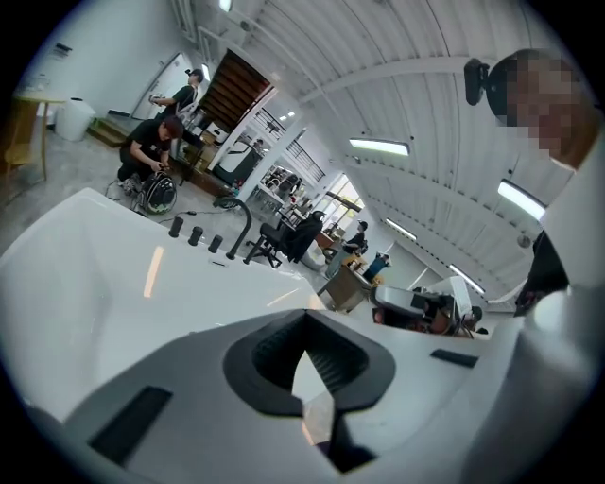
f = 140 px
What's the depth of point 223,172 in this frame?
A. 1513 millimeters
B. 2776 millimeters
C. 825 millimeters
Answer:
B
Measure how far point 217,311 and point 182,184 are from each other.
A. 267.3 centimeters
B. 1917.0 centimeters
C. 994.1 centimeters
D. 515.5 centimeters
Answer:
A
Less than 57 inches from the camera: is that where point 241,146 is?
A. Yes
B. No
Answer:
B
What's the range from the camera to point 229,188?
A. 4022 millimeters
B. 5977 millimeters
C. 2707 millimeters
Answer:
C
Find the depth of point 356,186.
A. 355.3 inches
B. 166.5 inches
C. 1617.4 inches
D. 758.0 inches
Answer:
B
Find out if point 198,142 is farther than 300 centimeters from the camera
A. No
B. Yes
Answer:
A
